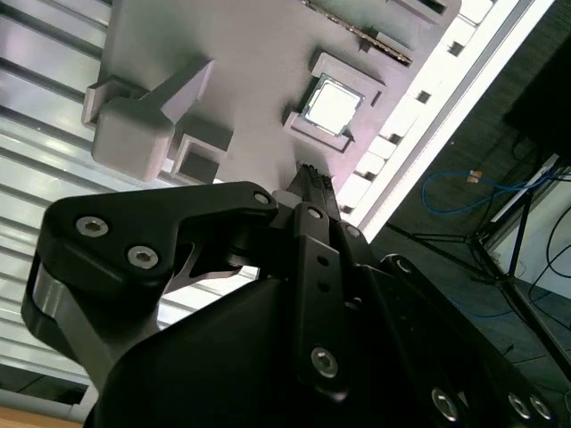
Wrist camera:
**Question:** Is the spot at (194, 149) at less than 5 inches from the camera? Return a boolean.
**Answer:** false

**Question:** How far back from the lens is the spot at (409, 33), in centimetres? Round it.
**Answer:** About 25 centimetres.

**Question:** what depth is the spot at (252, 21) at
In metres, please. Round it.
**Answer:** Somewhere near 0.25 metres.

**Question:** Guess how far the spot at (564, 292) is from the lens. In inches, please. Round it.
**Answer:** About 55 inches.

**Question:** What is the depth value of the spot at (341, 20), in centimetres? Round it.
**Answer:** Roughly 23 centimetres.

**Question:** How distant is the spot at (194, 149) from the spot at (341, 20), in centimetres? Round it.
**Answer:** ~15 centimetres

